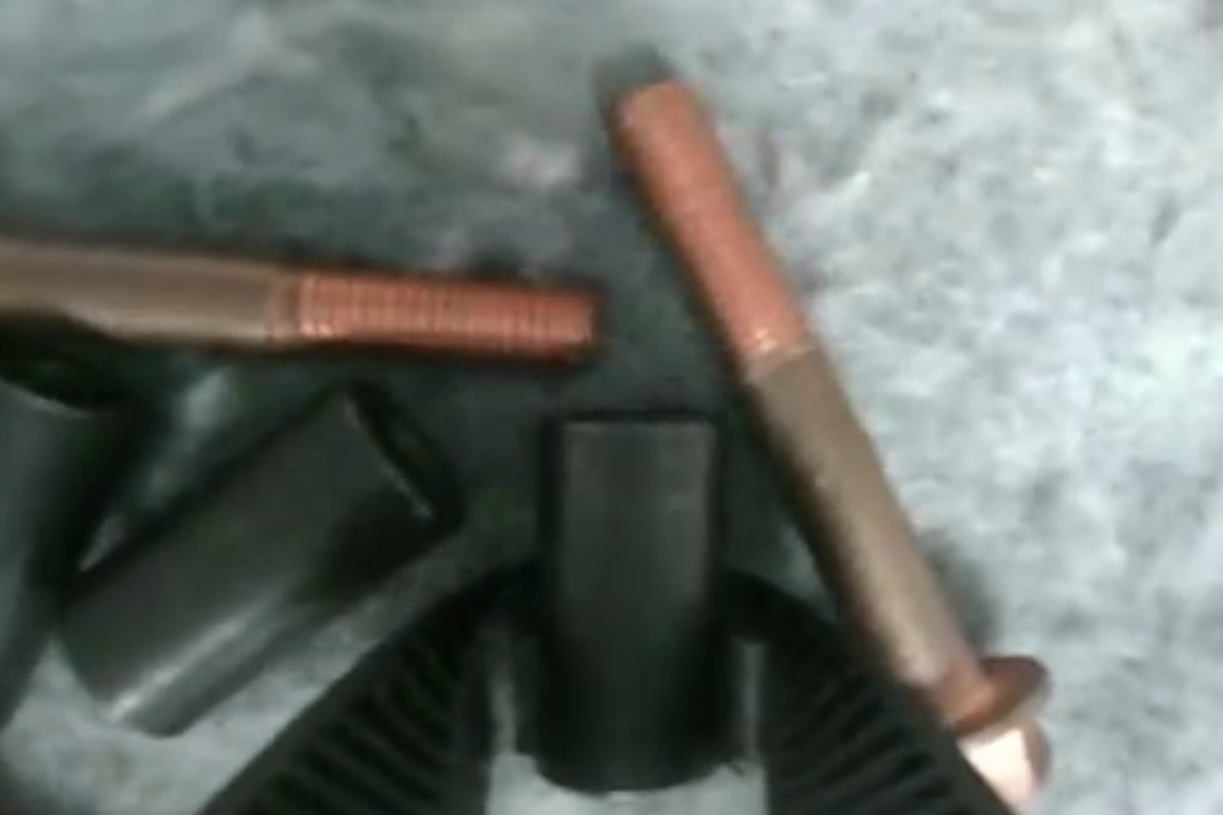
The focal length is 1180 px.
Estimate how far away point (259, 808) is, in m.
0.086
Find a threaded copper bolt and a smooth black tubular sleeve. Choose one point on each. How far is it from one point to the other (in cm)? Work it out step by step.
Threaded copper bolt: at (890, 592), depth ≈ 11.0 cm
Smooth black tubular sleeve: at (345, 495), depth ≈ 10.2 cm
Offset across the image ≈ 4.9 cm
Depth offset = 11.0 - 10.2 = 0.8 cm
Total distance = sqrt(offset across the image^2 + depth offset^2) = sqrt(4.9^2 + 0.8^2) = 5.0 cm
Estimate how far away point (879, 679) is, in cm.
10.3
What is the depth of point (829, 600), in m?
0.118
